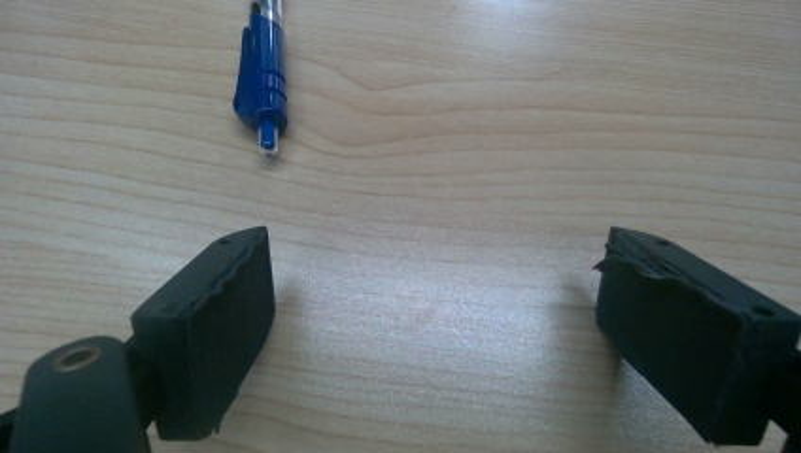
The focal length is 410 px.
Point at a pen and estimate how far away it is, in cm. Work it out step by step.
Pixel: (263, 70)
Opposite edges: (238, 77), (284, 77)
Apparent span = 284 - 238 = 46 px
Actual span ~ 1.5 cm
Distance = focal length * actual span / apparent span = 410 * 1.5 / 46 = 13.4 cm
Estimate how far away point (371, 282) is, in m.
0.109
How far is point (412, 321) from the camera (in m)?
0.104
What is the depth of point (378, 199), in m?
0.120
